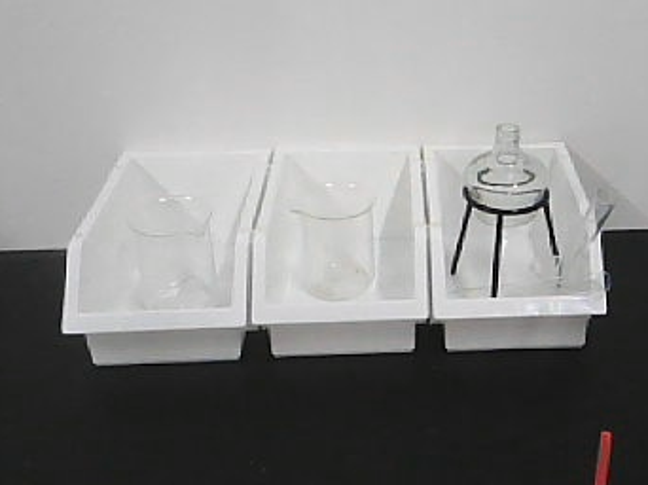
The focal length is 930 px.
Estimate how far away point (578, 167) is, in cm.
101.8
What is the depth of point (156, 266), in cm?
95.1
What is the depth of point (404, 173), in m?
0.996
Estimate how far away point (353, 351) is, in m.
0.847
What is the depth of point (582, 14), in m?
0.947
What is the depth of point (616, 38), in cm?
96.3
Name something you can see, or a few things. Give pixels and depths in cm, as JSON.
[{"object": "round glass flask", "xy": [506, 188], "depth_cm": 89.3}, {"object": "black wire tripod stand", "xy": [501, 211], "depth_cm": 86.5}]
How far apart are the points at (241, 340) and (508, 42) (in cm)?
39.8
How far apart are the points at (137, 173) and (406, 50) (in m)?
0.310
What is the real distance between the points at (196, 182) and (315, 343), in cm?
25.2
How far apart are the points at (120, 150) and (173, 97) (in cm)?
8.5
